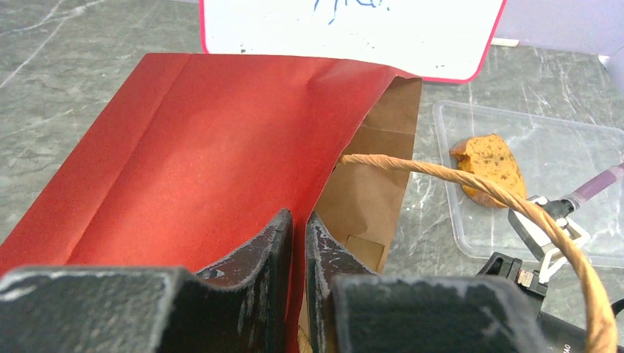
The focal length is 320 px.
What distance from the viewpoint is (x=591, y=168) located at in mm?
524

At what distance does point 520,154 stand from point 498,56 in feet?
0.709

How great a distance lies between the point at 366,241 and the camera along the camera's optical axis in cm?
30.2

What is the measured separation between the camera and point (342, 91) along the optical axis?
7.09 inches

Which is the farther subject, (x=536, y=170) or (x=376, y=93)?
(x=536, y=170)

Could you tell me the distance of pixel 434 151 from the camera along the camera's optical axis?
469 mm

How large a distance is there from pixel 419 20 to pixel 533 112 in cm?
28.5

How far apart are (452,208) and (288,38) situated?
1.050 feet

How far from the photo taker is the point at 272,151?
0.181m

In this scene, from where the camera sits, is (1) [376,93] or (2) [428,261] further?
(2) [428,261]

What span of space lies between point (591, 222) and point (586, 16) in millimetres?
398

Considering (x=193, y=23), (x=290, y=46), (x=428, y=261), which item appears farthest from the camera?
(x=193, y=23)

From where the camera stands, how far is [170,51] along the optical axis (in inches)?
17.39

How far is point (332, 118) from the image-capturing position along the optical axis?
0.566 feet

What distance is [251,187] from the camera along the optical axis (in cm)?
17.7

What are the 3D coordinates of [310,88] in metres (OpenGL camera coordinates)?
(0.000, 0.055, -0.193)

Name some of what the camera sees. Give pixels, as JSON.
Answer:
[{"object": "twisted paper handle", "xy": [543, 219]}, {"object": "clear plastic tray", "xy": [566, 151]}]

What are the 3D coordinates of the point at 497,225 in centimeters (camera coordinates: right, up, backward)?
(25.8, -6.5, -43.8)
